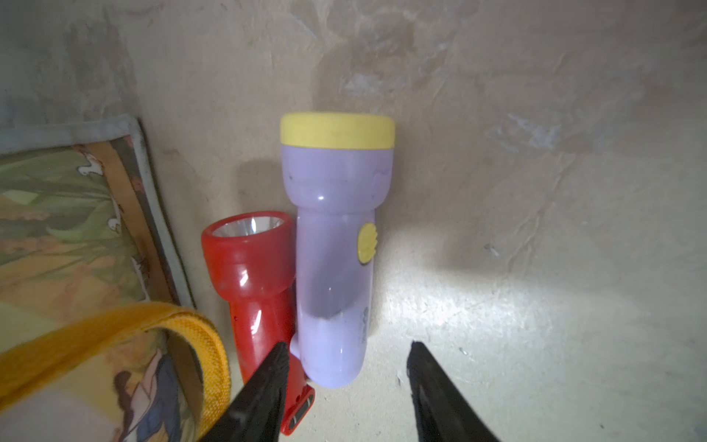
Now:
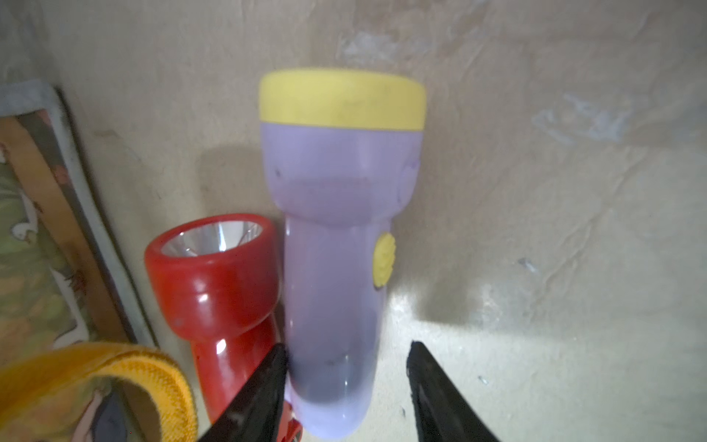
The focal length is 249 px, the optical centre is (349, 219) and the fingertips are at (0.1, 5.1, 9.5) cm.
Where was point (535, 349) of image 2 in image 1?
[504, 323]
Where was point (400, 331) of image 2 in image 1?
[393, 307]
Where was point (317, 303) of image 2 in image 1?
[321, 270]
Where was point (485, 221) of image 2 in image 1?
[455, 214]
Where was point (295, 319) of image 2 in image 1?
[306, 284]
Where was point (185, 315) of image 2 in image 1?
[227, 280]
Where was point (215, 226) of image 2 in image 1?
[249, 220]
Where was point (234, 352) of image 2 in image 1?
[261, 313]
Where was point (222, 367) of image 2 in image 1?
[252, 325]
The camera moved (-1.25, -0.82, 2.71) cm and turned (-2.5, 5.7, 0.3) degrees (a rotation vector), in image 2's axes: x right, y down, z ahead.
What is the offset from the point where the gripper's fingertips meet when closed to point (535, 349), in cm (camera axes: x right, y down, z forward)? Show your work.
Same point in image 1: (504, 323)
Lens distortion: small
With the camera's turn undone = (504, 323) rotated by (2.5, -5.7, -0.3) degrees = (470, 305)
Parallax in x = 470 - 535 = -65 px
Pixels from centre = 470 - 349 = 121 px
Depth = (focal length * move right - pixels from centre * move ahead) / parallax = (249 * (-1.25) - 121 * 2.71) / (-65) = (-311.25 - 327.91) / (-65) = -639.16 / (-65) = 9.8 cm
Right of the camera: about 7.4 cm
Down from the camera: about 4.8 cm
Offset = (right, down, depth) - fingertips = (7.4, 4.8, 9.8) - (0.1, 5.1, 9.5) = (7.3, -0.3, 0.3) cm
Between the fingers? no
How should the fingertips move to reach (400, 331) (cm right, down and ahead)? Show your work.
Same point in image 1: (393, 307)
Lens distortion: small
With the camera's turn undone = (393, 307) rotated by (2.5, -5.7, -0.3) degrees = (368, 294)
Parallax in y = 294 - 331 = -37 px
Pixels from centre = 294 - 219 = 75 px
Depth = (focal length * move down - pixels from centre * move ahead) / parallax = (249 * (-0.82) - 75 * 2.71) / (-37) = (-204.18 - 203.25) / (-37) = -407.43 / (-37) = 11.0 cm
Right of the camera: about 2.3 cm
Down from the camera: about 4.6 cm
Offset = (right, down, depth) - fingertips = (2.3, 4.6, 11.0) - (0.1, 5.1, 9.5) = (2.2, -0.5, 1.5) cm
Between the fingers? no
